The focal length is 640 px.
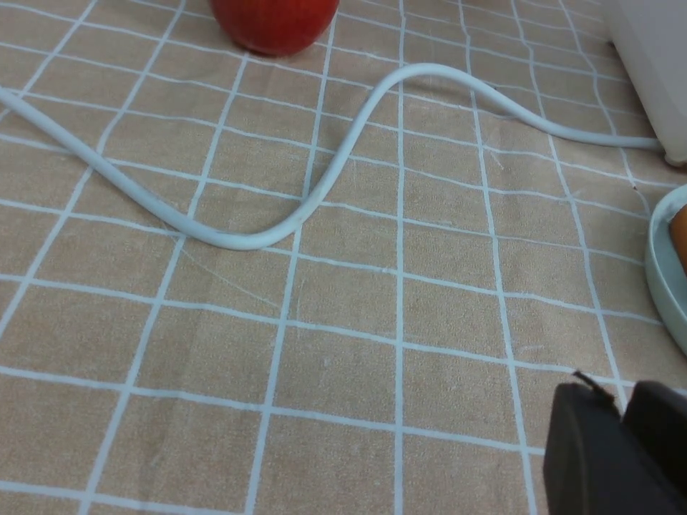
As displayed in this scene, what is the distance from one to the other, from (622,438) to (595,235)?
27.1cm

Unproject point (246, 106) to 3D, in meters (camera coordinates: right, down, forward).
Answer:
(-0.050, -0.079, 0.340)

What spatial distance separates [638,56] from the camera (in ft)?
1.480

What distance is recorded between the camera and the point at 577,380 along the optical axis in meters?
0.266

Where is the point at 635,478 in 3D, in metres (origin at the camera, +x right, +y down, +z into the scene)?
(0.039, 0.030, 0.086)

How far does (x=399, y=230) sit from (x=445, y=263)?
2.7cm

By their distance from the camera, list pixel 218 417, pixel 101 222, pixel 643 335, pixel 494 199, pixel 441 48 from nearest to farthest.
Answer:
pixel 218 417 < pixel 101 222 < pixel 643 335 < pixel 494 199 < pixel 441 48

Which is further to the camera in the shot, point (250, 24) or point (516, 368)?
point (250, 24)

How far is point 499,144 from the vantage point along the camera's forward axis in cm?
38.7

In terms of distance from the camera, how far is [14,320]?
218 mm

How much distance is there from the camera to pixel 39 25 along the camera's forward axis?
0.340 meters

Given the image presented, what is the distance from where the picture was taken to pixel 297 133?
336mm

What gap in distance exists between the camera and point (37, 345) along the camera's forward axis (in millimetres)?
213

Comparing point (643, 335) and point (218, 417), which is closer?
point (218, 417)

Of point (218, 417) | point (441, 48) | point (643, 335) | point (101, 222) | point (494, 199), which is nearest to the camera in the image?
point (218, 417)

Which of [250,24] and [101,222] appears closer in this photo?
[101,222]

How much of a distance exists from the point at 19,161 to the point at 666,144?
13.96 inches

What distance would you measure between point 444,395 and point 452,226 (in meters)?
0.102

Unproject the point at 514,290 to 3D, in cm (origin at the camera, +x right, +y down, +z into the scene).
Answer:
(7.9, 1.5, 29.8)

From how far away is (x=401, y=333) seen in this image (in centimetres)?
26.0

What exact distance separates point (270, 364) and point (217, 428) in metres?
0.031

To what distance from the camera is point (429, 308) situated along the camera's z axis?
27.4 cm

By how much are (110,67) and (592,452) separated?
12.19 inches
